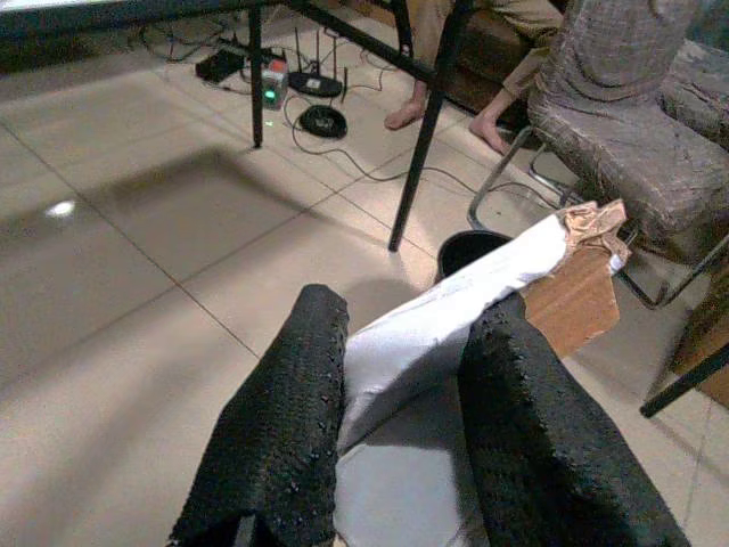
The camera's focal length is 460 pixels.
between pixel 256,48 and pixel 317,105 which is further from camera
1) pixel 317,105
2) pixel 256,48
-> 1)
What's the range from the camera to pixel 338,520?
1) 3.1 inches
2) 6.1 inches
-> 1)
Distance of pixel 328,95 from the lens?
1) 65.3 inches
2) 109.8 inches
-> 1)
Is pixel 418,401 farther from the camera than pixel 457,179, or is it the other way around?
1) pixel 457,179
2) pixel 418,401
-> 1)
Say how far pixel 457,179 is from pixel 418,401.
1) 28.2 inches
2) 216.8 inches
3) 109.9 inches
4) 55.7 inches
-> 4)
